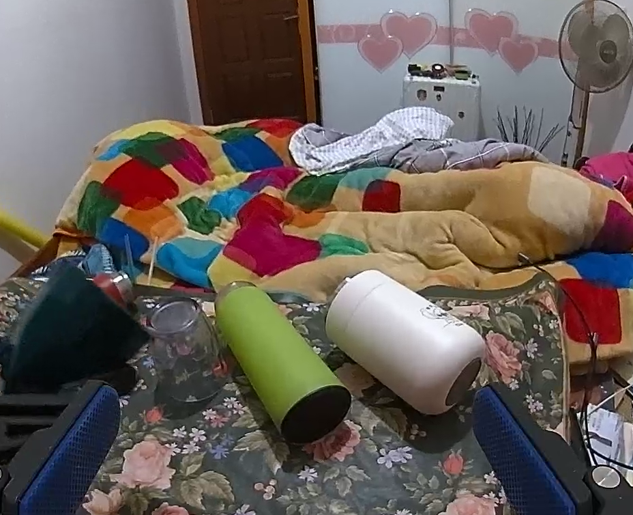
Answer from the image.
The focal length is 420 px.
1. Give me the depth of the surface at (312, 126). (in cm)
118.8cm.
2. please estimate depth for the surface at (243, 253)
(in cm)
70.9cm.
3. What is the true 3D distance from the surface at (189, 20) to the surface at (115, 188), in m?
2.305m.
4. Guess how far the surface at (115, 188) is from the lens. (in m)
0.845m.
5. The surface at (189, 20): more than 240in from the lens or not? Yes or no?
No.
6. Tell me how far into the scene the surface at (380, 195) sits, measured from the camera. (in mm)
854mm.
